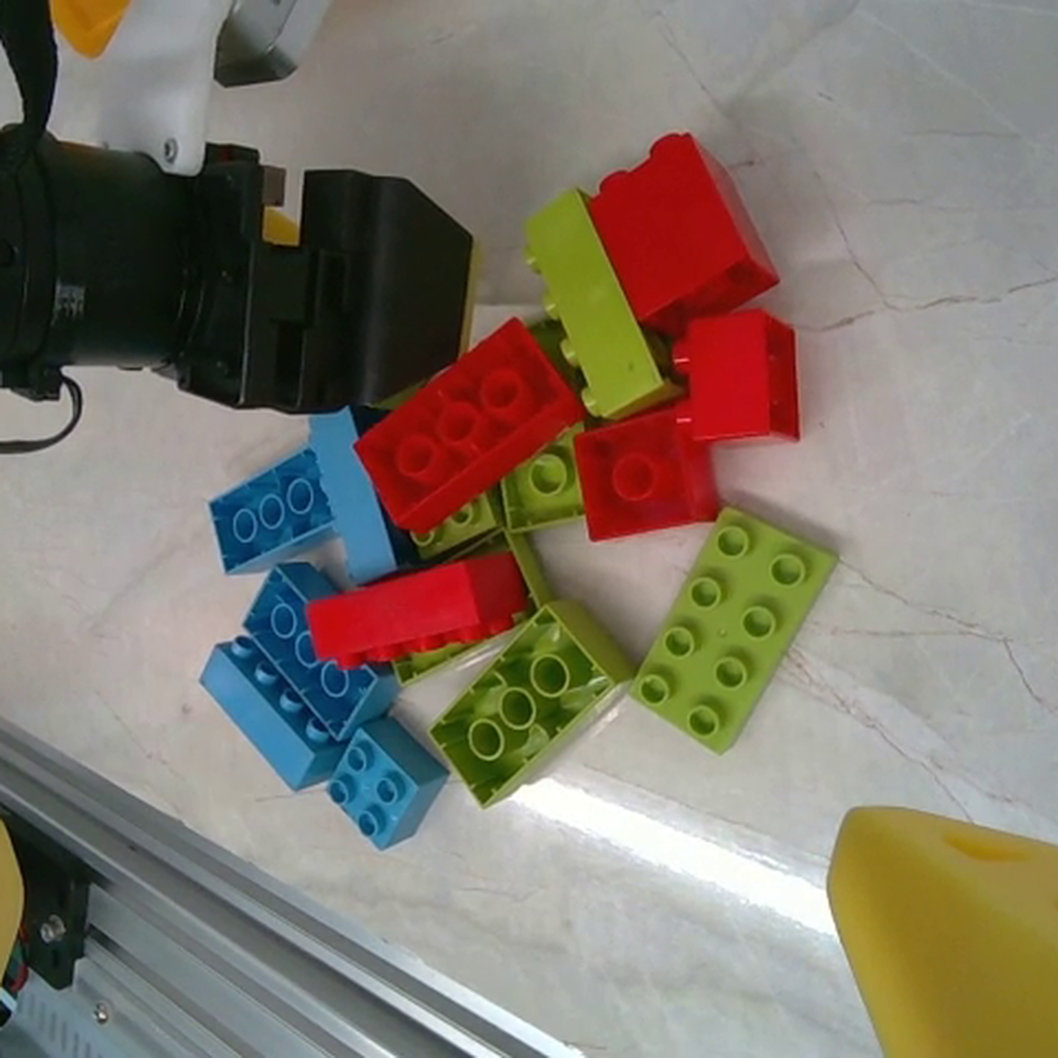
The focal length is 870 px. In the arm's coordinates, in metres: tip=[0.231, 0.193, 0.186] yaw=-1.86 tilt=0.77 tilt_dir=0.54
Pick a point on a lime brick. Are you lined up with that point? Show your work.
Lime brick: at (757, 578)
Where the gripper would land if lowered vertically: (799, 671)
Offset right in the picture ≈ -0.009 m
Offset up in the picture ≈ 0.026 m
Picture right, in the arm's axes = (cos(yaw), sin(yaw)) = (cos(-1.86), sin(-1.86)) = (-0.285, -0.958)
Picture up, in the arm's axes = (-sin(yaw), cos(yaw)) = (0.958, -0.285)
Move = offset right · picture right + offset up · picture up = -0.009 · (-0.285, -0.958) + 0.026 · (0.958, -0.285) = (0.027, 0.001) m
Target = tip + move = (0.231, 0.193) + (0.027, 0.001) = (0.258, 0.194) m
Length of the move = √(0.027² + 0.001²) = 0.027 m
Lined up (within 0.02 m)? 0.027 ≥ 0.02, so no
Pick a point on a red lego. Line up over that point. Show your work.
Red lego: at (501, 402)
Where the gripper would land if lowered vertically: (799, 671)
Offset right in the picture ≈ -0.073 m
Offset up in the picture ≈ 0.078 m
Picture right, in the arm's axes = (cos(yaw), sin(yaw)) = (cos(-1.86), sin(-1.86)) = (-0.285, -0.958)
Picture up, in the arm's axes = (-sin(yaw), cos(yaw)) = (0.958, -0.285)
Move = offset right · picture right + offset up · picture up = -0.073 · (-0.285, -0.958) + 0.078 · (0.958, -0.285) = (0.096, 0.048) m
Target = tip + move = (0.231, 0.193) + (0.096, 0.048) = (0.327, 0.241) m
Length of the move = √(0.096² + 0.048²) = 0.107 m
Lined up before the move (within 0.02 m)? 0.107 ≥ 0.02, so no
